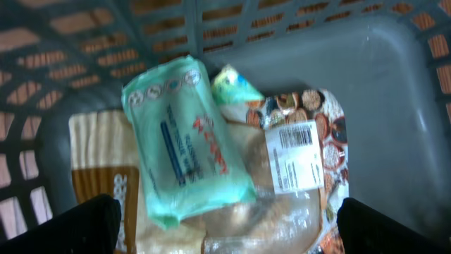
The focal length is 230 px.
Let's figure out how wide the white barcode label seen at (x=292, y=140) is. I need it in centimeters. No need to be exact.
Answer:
4 cm
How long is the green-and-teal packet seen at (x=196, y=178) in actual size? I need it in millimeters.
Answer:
115 mm
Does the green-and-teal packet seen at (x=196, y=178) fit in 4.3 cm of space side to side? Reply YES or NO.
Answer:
NO
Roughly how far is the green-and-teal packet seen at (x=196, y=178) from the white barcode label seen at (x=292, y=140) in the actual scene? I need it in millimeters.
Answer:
75 mm
